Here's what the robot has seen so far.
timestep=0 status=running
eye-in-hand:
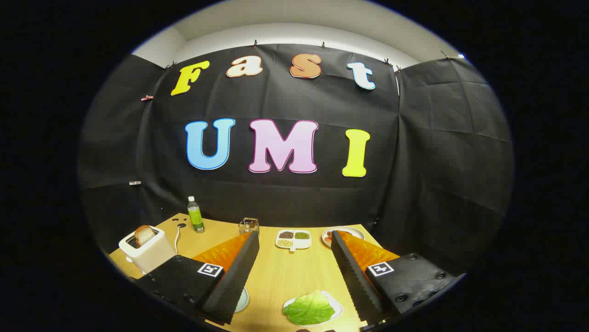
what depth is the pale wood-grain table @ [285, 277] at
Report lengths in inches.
Roughly 14.3 inches
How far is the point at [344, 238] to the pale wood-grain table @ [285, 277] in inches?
Roughly 16.7 inches
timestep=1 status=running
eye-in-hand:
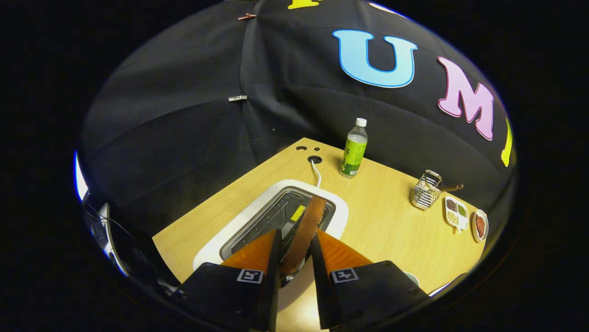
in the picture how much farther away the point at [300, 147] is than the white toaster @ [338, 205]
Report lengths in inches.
Roughly 19.0 inches
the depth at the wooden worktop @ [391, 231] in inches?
Roughly 11.3 inches
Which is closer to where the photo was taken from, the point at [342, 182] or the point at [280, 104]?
The point at [342, 182]
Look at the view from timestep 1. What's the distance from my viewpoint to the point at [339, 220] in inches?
Roughly 6.3 inches
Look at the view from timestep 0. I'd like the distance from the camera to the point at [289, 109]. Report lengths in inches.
Roughly 29.8 inches
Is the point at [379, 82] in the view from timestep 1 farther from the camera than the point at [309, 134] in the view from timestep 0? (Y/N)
N
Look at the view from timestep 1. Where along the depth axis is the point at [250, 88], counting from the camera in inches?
Roughly 26.3 inches
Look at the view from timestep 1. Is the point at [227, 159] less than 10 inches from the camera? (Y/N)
N
